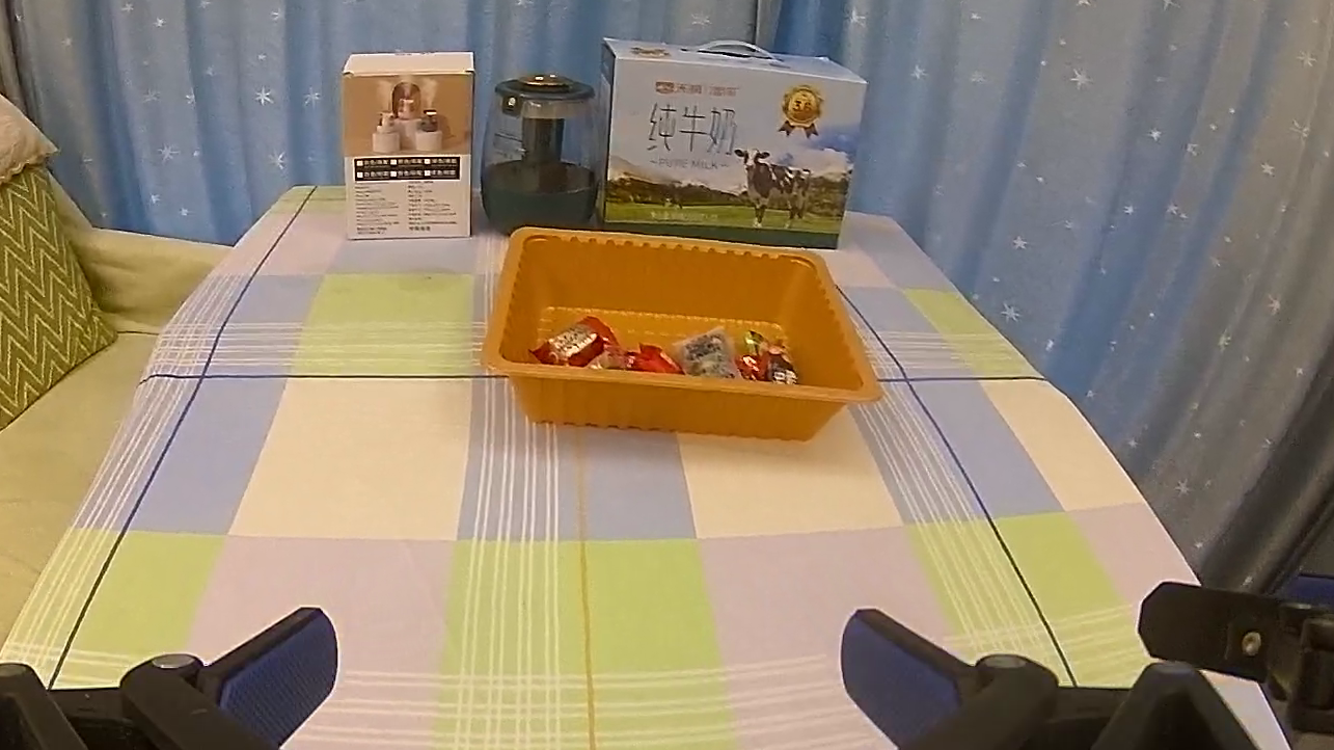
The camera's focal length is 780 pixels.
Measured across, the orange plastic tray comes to 0.272 m.
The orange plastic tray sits 0.671 m from the camera.
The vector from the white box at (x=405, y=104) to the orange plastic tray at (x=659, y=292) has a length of 0.322 m.
